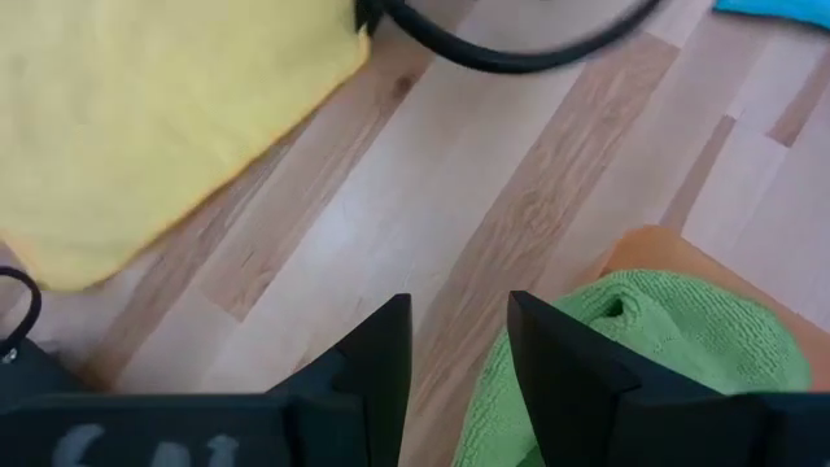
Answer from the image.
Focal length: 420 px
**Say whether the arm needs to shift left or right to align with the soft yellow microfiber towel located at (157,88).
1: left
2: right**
1

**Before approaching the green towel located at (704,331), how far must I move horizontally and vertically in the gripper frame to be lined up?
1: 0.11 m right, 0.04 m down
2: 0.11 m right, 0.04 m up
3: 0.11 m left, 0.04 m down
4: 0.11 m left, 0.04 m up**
1

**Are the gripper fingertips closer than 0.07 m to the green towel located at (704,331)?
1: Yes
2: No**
2

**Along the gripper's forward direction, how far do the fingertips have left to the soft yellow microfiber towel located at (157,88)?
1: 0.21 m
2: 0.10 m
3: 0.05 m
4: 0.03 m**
1

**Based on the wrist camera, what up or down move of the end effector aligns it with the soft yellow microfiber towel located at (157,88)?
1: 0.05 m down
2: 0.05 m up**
2

